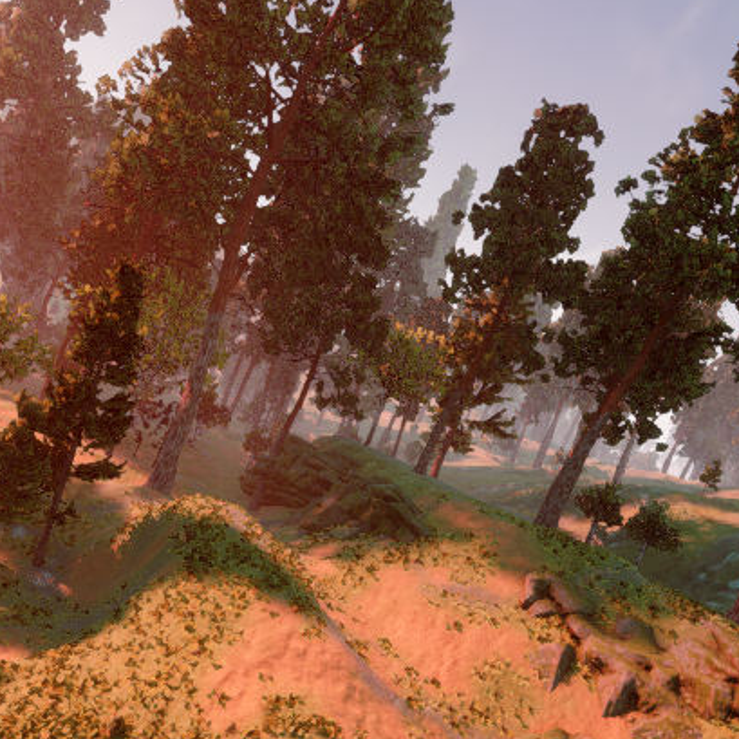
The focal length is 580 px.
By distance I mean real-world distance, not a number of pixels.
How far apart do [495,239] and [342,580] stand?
29152 mm

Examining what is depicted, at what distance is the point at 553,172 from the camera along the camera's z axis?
147 ft

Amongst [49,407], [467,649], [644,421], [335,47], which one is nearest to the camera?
[467,649]

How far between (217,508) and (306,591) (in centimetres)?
697

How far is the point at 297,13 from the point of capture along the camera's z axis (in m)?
47.6

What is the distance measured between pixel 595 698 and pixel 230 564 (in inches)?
617

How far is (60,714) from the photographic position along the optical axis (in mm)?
16423

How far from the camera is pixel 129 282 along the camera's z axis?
28.2 metres

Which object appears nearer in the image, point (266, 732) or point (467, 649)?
point (266, 732)

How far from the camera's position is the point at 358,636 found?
2456 centimetres

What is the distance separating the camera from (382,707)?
790 inches

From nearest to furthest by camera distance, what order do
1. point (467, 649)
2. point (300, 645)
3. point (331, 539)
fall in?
point (300, 645)
point (467, 649)
point (331, 539)

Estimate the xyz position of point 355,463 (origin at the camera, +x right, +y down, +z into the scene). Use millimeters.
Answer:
(-1427, 7748, 46561)

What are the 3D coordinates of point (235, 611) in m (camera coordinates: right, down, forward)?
(-5.24, 9.42, 21.28)

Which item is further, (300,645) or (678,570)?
(678,570)

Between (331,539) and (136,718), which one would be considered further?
(331,539)

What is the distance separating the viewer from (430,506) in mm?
35706

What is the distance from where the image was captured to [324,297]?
1886 inches

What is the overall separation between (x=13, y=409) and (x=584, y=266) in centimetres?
5072

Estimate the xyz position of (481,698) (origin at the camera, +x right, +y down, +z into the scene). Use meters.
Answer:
(4.43, 13.43, 23.31)

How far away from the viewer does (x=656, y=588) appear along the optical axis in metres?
28.9

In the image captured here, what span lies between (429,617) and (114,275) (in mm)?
22257

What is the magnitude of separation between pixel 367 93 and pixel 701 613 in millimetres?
37539
